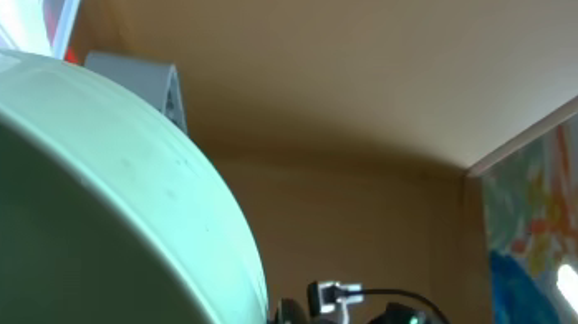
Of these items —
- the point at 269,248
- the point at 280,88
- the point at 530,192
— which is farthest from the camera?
the point at 530,192

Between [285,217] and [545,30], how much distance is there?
0.713 m

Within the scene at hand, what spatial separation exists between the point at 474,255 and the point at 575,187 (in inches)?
34.19

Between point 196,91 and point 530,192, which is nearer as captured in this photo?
point 196,91

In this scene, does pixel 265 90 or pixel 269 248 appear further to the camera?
pixel 269 248

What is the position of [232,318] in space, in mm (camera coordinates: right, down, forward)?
(-7, 20, 71)

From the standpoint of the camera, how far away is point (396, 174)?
1247 millimetres

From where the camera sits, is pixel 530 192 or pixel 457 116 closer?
pixel 457 116

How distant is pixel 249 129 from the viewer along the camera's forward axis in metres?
1.078

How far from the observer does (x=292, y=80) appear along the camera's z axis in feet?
2.908

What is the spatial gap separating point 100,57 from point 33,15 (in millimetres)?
374

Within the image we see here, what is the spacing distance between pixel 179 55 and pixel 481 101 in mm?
512

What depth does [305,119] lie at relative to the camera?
3.343 feet

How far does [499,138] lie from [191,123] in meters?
0.608

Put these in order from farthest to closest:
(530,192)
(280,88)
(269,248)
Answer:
(530,192) > (269,248) > (280,88)

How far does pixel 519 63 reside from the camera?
0.814 m

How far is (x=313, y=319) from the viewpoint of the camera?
0.621m

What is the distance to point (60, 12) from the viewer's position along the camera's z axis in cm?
25.0

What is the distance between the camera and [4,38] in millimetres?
201

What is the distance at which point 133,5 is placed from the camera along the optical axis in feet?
2.384

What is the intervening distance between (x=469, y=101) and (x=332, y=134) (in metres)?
0.274

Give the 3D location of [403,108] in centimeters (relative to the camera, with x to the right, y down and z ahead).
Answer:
(20.1, -9.6, 95.9)

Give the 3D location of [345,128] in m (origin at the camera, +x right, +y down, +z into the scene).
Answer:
(0.107, -0.066, 1.040)
